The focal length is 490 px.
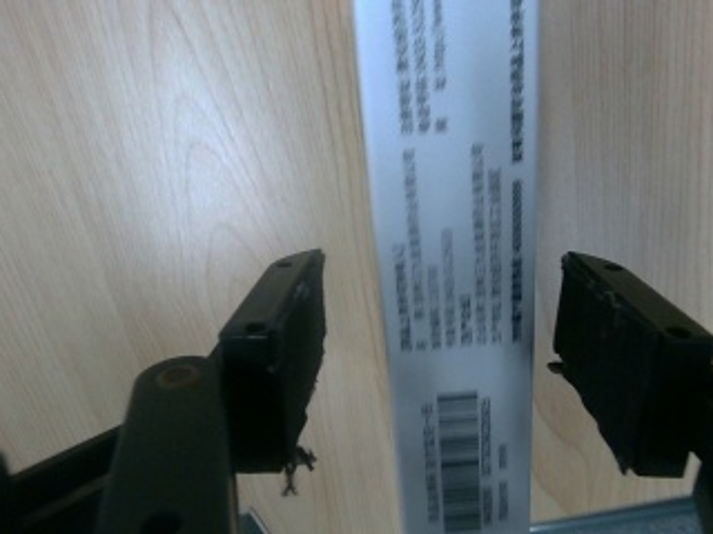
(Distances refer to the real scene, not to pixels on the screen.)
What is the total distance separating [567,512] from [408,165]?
0.726 feet

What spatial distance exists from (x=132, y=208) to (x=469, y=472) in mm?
144

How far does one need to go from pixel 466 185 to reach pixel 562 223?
0.11 metres

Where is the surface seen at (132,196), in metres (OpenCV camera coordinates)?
(-0.079, -0.025, 0.177)

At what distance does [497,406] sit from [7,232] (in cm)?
17.9

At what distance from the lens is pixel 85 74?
16.4cm

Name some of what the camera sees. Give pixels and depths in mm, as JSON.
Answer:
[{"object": "barcode", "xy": [460, 466], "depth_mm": 102}]

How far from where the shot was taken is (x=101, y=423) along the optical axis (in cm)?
20.9

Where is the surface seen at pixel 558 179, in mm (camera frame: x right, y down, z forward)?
(75, -33, 174)

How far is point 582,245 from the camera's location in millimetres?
182

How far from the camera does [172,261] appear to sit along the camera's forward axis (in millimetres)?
185

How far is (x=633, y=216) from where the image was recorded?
178mm

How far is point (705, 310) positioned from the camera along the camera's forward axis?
0.19 m

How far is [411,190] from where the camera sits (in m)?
0.08

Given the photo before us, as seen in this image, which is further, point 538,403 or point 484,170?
point 538,403

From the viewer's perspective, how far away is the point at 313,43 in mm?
159

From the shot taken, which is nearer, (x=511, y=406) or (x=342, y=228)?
(x=511, y=406)

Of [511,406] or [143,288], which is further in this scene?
[143,288]
